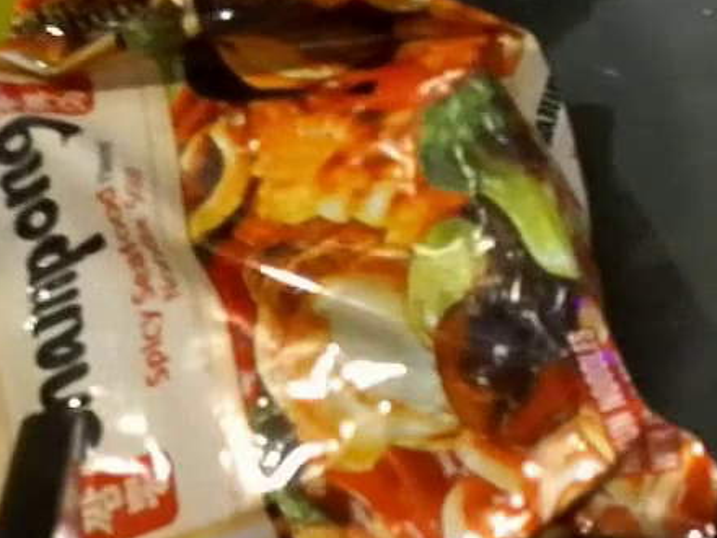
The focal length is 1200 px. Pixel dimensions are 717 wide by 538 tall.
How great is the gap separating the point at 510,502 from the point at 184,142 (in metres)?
0.092

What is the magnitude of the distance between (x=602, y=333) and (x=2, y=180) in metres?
0.119

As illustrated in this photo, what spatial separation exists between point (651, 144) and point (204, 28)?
0.282 ft

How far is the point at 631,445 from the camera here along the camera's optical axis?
0.187 meters

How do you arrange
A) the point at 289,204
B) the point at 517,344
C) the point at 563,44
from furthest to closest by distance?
1. the point at 563,44
2. the point at 289,204
3. the point at 517,344

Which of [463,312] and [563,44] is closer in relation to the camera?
[463,312]

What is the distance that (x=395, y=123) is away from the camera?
0.214 m

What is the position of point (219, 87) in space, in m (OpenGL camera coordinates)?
(-0.027, 0.035, -0.232)

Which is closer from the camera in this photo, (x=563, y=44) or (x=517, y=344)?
(x=517, y=344)

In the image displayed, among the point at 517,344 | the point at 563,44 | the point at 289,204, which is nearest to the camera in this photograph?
the point at 517,344

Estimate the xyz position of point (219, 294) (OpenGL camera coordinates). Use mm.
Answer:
(-25, -4, -209)

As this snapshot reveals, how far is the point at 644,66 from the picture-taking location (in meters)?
0.233

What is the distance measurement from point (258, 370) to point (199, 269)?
0.077ft

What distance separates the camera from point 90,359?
21.0 cm

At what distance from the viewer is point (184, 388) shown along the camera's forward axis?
0.661 ft

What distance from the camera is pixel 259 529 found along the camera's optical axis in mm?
190

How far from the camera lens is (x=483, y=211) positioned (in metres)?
0.200

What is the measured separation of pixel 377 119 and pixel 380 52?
1.6 cm

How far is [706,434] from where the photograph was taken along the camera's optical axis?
221 mm

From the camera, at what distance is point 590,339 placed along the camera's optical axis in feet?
0.628

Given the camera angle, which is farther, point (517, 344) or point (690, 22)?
point (690, 22)

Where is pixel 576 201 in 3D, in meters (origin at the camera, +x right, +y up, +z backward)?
(0.036, 0.011, -0.209)

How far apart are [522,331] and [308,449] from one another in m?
0.038
